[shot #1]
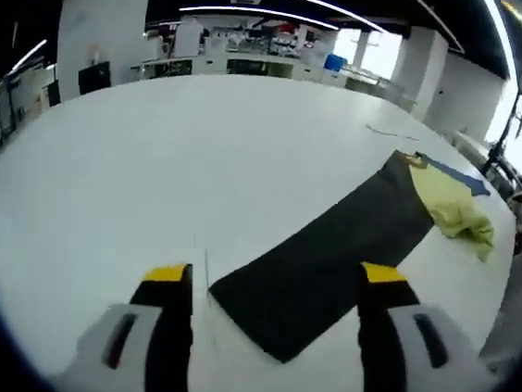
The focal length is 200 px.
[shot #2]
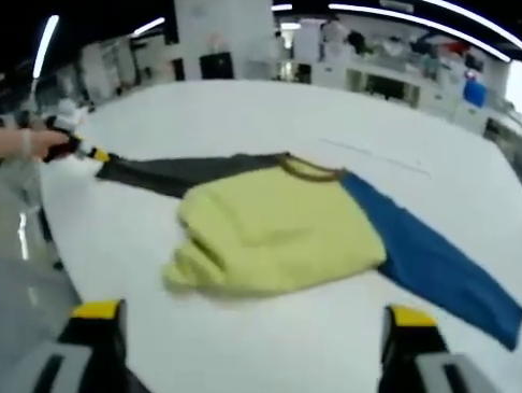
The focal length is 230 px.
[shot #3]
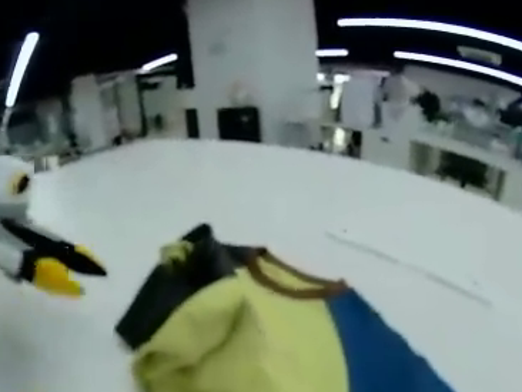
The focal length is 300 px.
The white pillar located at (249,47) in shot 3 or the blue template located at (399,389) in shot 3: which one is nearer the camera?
The blue template.
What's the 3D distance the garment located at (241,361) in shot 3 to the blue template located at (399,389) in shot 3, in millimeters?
143 mm.
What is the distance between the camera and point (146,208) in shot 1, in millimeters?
209 mm.
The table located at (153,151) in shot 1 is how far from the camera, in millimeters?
294 mm.
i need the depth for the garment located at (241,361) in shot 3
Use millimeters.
207 mm.
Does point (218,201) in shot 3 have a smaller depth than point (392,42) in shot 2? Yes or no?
Yes.
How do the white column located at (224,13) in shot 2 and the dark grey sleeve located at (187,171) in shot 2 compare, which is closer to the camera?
The dark grey sleeve.
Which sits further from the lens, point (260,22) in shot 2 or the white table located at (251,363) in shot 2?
Point (260,22) in shot 2.
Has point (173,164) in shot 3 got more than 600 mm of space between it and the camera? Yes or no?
Yes.
